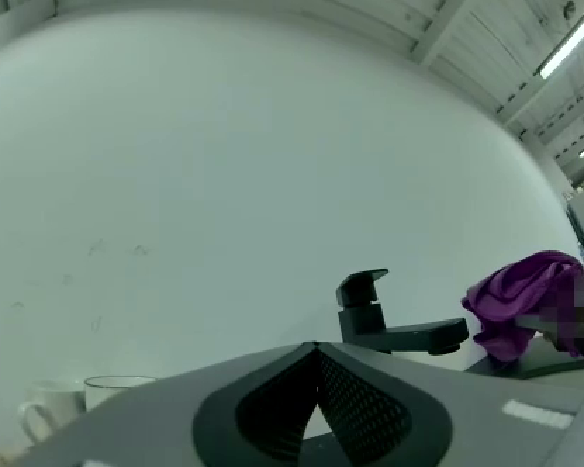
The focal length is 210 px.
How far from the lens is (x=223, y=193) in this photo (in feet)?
1.082

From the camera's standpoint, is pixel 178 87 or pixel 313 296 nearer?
pixel 313 296

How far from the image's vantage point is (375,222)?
37.7 cm

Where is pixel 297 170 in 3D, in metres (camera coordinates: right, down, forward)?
(0.009, -0.117, 0.389)

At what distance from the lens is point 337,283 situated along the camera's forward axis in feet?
0.999

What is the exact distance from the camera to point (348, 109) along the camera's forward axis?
1.845ft

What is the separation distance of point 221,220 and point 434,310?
0.392 m

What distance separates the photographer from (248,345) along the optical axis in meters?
0.240

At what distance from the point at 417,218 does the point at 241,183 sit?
367 millimetres

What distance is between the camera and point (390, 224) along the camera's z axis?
1.271 ft

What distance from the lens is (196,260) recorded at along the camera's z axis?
273 millimetres

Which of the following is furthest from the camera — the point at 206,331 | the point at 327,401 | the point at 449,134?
the point at 449,134

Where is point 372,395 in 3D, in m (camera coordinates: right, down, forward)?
(0.027, 0.057, 0.060)

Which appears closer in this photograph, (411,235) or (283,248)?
(283,248)

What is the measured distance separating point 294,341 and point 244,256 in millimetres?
132

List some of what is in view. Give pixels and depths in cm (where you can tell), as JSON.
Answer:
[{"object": "cloth", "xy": [524, 300]}, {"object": "faucet", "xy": [386, 334], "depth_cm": 16.7}]

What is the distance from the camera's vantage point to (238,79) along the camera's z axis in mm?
499

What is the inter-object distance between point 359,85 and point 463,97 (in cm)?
184.5
